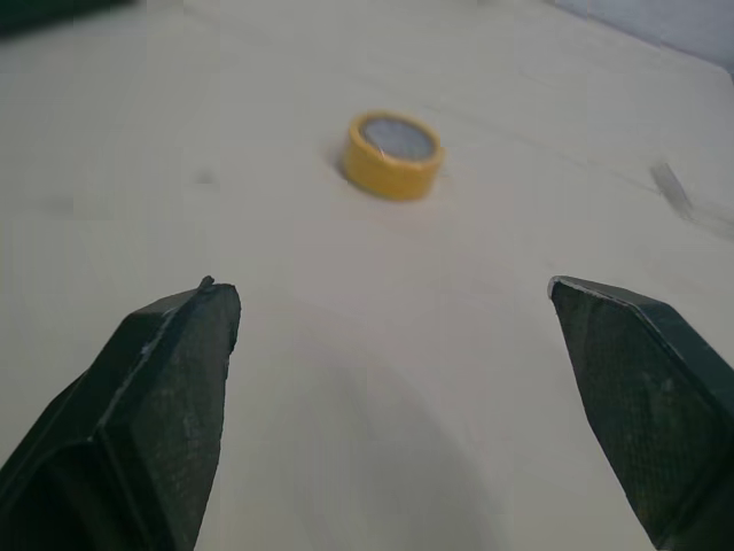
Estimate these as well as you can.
Q: Who's farther from the camera here, the spot at pixel (x=485, y=486) or the tape roll at (x=392, y=153)?
A: The tape roll at (x=392, y=153)
Q: How far away does the spot at pixel (x=103, y=365) sit from the point where this was shot? A rough figure will do.
A: Around 6 centimeters
Q: depth of the spot at pixel (x=382, y=493)
A rough figure will do.
A: Around 11 centimeters
